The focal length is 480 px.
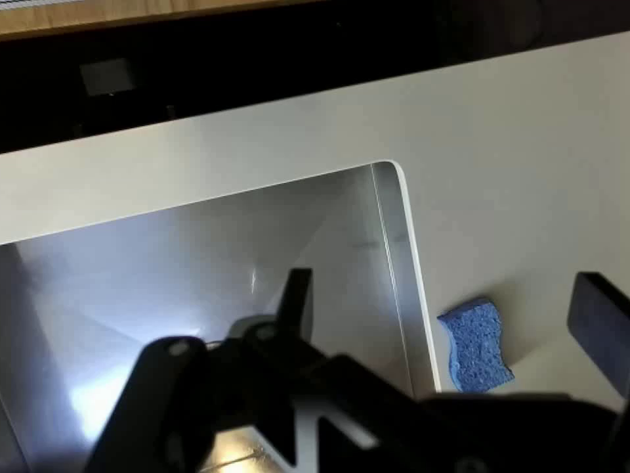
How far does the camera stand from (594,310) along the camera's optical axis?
140mm

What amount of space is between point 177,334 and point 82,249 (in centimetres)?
16.9

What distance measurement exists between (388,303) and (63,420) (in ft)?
1.60

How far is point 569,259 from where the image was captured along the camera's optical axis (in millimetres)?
548

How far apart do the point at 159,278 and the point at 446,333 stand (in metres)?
0.39

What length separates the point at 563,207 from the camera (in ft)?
1.75

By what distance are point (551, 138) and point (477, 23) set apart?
418 millimetres

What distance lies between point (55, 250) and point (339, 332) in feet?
1.32

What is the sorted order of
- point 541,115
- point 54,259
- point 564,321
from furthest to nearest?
point 54,259 > point 564,321 > point 541,115

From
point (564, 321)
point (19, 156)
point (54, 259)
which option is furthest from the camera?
point (54, 259)

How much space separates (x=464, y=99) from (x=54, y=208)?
41.9cm

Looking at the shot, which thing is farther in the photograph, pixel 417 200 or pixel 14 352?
pixel 14 352

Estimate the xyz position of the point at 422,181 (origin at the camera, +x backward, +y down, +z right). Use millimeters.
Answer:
(-511, -59, 116)

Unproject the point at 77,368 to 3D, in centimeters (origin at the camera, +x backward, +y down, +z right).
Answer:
(-69.2, 18.3, -32.6)

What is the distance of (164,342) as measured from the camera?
4.29 inches

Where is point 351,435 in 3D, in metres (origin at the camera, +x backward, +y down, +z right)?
(-0.083, 0.035, 0.006)

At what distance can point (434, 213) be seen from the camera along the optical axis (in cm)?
52.0

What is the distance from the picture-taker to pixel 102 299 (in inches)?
26.66

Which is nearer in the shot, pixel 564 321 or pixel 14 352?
pixel 564 321

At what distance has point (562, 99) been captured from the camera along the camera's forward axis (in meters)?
0.51

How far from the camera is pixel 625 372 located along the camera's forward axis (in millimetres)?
124

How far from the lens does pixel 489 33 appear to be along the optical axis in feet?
2.74

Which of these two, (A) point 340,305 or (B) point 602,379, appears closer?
(B) point 602,379
